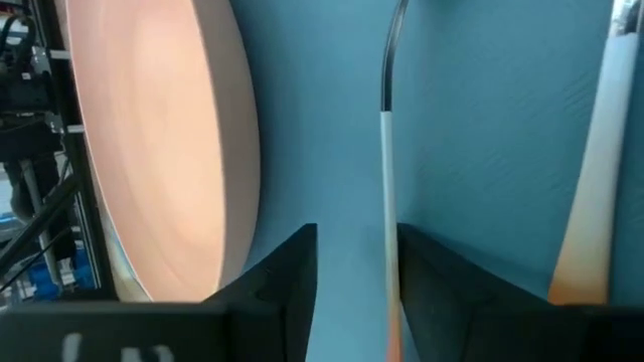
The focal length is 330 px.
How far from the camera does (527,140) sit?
7.7cm

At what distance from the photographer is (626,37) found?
62 mm

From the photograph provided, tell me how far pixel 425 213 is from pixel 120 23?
241 mm

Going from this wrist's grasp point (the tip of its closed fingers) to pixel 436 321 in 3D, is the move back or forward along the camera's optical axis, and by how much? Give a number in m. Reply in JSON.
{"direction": "back", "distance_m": 0.033}

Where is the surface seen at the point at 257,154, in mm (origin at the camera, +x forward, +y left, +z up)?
(135, 28, 12)

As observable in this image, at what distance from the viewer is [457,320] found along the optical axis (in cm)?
6.6

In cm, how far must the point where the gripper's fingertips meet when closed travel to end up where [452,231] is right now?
3.0

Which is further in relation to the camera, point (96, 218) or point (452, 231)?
point (96, 218)

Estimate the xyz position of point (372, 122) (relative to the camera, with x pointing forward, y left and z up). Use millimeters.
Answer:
(107, -16, 20)

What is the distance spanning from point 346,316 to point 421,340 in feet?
0.175

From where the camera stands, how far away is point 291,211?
0.148 m

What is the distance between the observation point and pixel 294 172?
142 mm

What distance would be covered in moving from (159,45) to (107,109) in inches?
3.68

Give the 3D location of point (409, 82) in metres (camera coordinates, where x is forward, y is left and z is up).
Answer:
(0.097, -0.025, 0.030)

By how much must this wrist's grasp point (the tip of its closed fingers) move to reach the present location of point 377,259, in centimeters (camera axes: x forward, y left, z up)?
(0.8, -0.8, -0.9)

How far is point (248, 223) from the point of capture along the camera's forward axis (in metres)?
0.140

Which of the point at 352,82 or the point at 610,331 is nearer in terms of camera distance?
the point at 610,331

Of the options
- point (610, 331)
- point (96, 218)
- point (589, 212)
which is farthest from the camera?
point (96, 218)

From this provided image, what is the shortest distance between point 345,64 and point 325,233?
6.5 centimetres

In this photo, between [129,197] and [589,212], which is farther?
[129,197]

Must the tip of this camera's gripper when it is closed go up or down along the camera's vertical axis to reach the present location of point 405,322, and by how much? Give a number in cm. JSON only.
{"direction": "down", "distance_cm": 2.7}

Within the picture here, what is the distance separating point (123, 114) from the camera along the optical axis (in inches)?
9.58

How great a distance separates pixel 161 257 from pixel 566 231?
0.759 ft

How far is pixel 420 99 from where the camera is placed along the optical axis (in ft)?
0.315

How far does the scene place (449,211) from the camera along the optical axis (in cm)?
9.6

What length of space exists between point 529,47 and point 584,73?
12mm

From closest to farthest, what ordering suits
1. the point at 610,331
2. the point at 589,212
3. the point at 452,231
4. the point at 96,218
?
the point at 610,331
the point at 589,212
the point at 452,231
the point at 96,218
